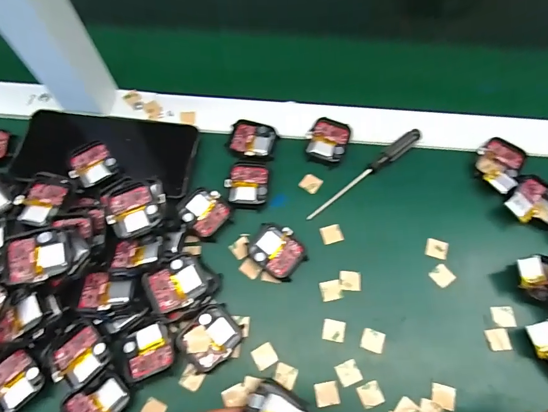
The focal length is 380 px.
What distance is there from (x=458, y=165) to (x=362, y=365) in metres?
0.193

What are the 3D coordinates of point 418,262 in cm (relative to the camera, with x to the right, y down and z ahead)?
(12.0, 4.7, 31.9)

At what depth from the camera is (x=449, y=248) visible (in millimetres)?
323

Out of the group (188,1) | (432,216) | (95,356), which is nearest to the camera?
(95,356)

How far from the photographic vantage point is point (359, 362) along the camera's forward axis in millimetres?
287

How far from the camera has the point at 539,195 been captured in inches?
12.96

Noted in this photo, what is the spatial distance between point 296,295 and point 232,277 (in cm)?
5.5

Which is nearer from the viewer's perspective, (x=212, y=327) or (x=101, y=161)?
(x=212, y=327)

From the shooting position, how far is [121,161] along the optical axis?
1.466 ft

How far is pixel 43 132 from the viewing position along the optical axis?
372mm

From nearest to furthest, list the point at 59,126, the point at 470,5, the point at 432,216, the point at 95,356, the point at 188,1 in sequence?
1. the point at 95,356
2. the point at 432,216
3. the point at 59,126
4. the point at 188,1
5. the point at 470,5

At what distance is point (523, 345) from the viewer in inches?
11.19

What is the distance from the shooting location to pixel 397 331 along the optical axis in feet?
0.976

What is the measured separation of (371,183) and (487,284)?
0.410ft

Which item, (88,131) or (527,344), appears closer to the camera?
(527,344)

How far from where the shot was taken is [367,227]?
1.088 ft

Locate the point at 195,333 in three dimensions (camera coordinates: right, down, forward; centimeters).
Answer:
(-5.9, 9.6, 29.0)

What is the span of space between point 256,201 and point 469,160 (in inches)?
7.66

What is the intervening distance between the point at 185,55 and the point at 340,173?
36.8 centimetres

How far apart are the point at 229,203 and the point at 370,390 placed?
184 millimetres

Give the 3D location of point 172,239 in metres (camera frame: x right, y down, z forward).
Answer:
(-0.082, 0.027, 0.309)

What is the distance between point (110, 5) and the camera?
48.3 centimetres

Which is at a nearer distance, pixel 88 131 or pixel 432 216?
pixel 432 216
